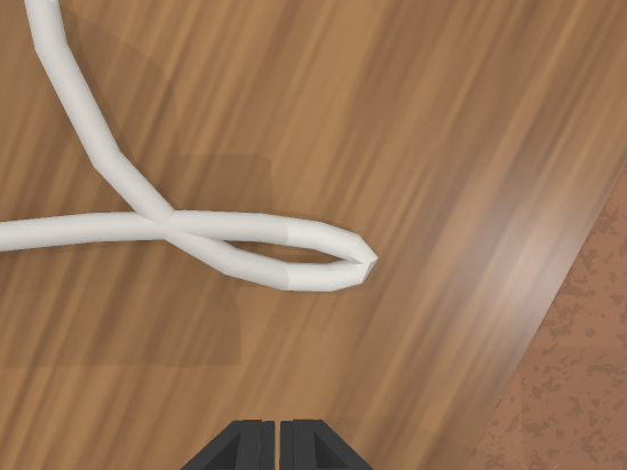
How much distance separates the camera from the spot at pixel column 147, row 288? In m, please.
approximately 0.124 m

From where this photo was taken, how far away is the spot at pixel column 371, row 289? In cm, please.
approximately 12.8 cm

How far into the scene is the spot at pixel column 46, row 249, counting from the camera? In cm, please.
approximately 12.0 cm

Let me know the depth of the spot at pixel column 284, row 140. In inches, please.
approximately 4.7 in

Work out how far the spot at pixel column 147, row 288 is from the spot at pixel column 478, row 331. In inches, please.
approximately 2.8 in

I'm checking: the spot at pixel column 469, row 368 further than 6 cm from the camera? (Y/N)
Y

